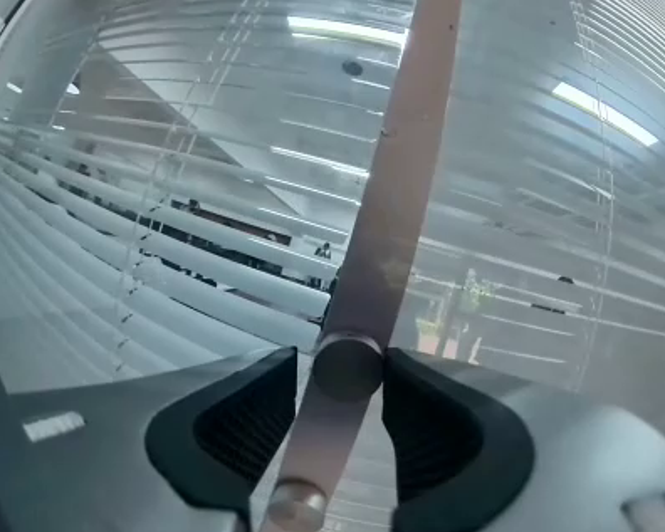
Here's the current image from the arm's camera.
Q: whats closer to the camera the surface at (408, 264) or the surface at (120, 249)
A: The surface at (408, 264).
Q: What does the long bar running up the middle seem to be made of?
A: Metal, by the look of it.
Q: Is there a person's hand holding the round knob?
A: No, there isn't.
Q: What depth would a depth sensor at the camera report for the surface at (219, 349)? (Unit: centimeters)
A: About 16.6 cm.
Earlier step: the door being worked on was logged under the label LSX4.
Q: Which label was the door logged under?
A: The door was logged under the label LSX4.
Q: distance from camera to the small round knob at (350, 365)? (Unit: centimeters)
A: About 11.4 cm.
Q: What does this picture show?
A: A gripper with two black fingers is closing around a round knob on a metal bar, in front of glass with white blinds and an office-like room beyond.
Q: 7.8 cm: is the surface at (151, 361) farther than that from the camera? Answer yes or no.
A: Yes.
